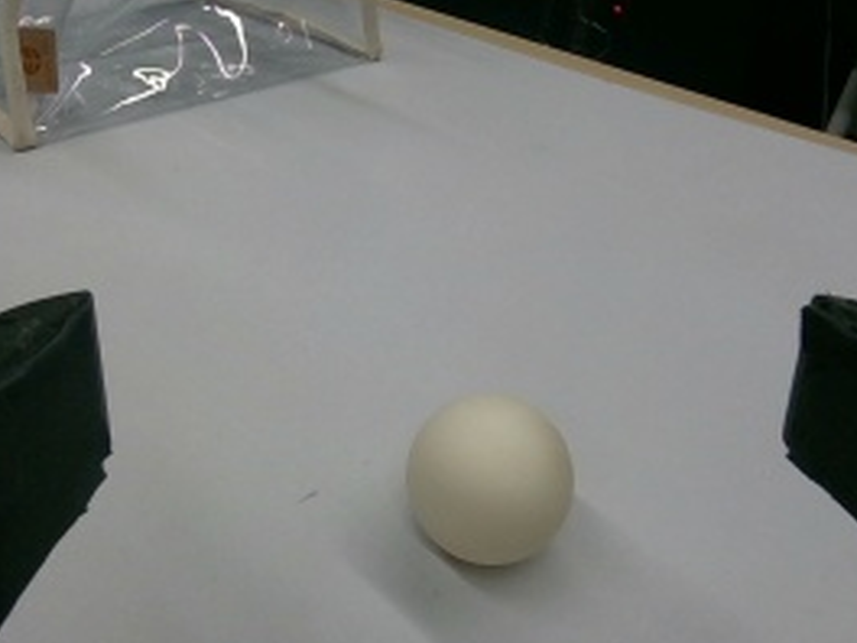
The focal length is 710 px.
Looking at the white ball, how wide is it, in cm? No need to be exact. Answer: about 4 centimetres
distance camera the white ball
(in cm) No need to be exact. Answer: about 16 centimetres
